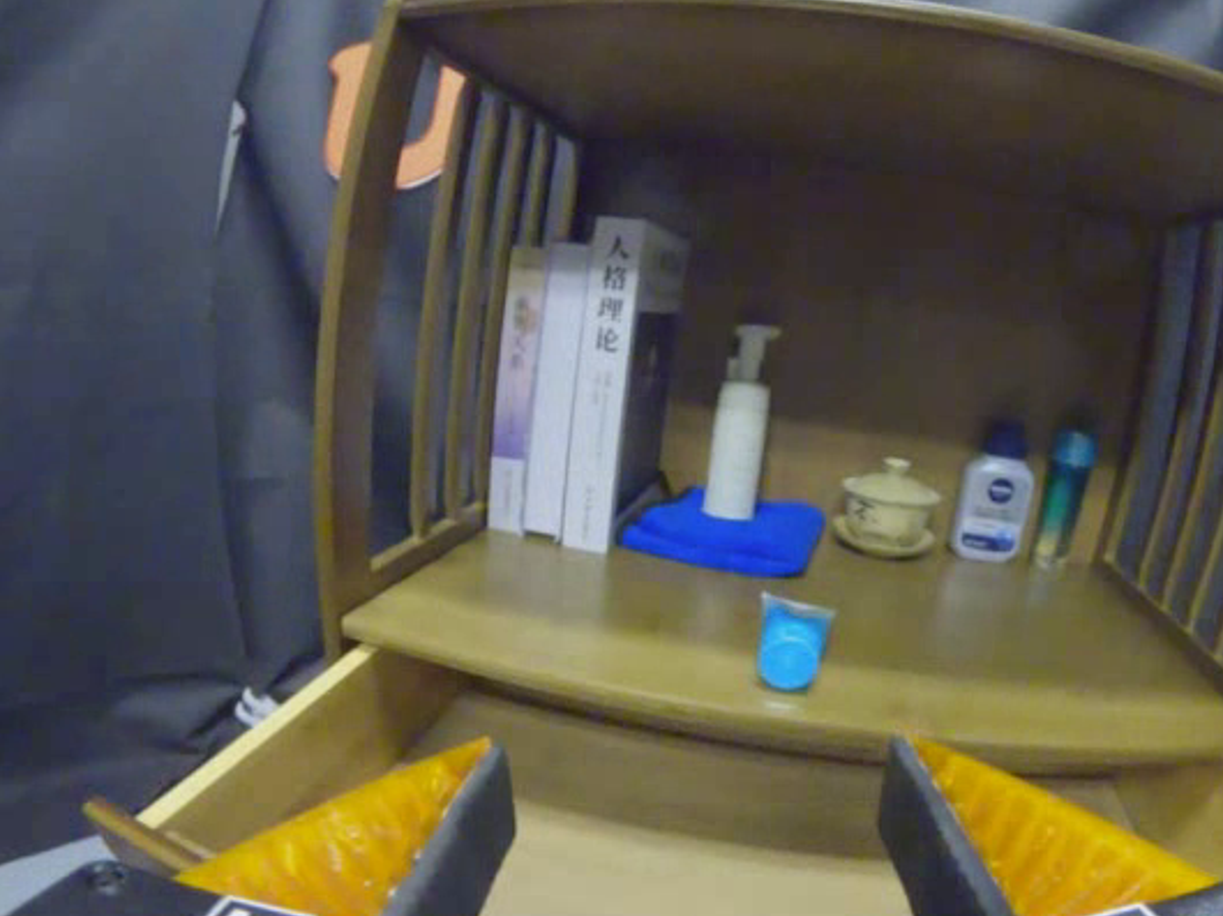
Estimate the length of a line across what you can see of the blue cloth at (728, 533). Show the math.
True span: about 13.9 cm
Edges: (638, 521), (816, 545)
Span in the image = sqrt((816 - 638)^2 + (545 - 521)^2) = 180 px
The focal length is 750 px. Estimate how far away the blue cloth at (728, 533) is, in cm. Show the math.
Distance = focal length * true span / span in the image = 750 * 13.9 / 180 = 57.9 cm
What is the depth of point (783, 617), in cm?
39.6
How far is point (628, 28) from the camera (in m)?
0.338
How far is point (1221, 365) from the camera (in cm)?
44.5
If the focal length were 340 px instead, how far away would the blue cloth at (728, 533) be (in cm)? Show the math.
Distance = focal length * true span / span in the image = 340 * 13.9 / 180 = 26.3 cm
